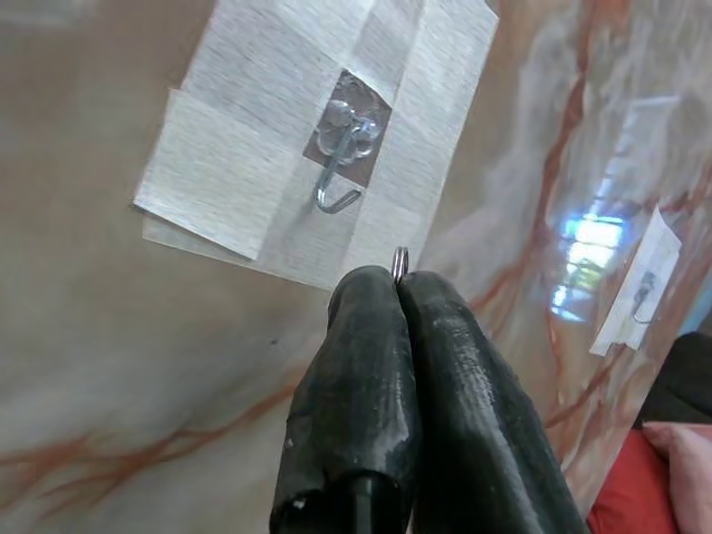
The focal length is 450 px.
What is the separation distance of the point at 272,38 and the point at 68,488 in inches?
5.00

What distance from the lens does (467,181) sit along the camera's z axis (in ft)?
0.587

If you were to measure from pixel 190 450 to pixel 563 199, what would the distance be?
21.2cm

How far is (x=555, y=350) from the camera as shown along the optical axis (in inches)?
11.79

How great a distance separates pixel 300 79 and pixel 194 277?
60 mm

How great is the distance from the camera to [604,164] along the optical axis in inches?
10.27

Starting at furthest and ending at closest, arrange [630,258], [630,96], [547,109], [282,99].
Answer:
[630,258], [630,96], [547,109], [282,99]

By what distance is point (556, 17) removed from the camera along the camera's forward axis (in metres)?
0.186

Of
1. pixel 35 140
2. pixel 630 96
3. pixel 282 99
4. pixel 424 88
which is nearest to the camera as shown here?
pixel 35 140

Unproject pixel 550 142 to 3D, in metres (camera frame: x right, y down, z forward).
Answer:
(0.094, -0.055, 0.213)

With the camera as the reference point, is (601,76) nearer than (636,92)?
Yes

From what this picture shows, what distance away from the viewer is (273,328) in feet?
0.453

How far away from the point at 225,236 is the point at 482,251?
124 millimetres

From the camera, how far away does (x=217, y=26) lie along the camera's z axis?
0.105 m

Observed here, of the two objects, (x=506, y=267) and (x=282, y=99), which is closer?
(x=282, y=99)

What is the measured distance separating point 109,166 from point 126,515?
10.0 centimetres

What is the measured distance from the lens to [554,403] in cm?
32.6

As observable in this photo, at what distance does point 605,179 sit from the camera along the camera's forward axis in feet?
0.881

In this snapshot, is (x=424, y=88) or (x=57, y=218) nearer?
(x=57, y=218)

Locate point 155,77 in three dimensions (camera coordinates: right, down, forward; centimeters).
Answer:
(-4.4, -4.0, 10.0)

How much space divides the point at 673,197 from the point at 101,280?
421 mm

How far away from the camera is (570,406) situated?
35.0 cm

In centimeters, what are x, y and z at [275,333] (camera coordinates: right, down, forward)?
(-2.4, 2.3, 13.9)
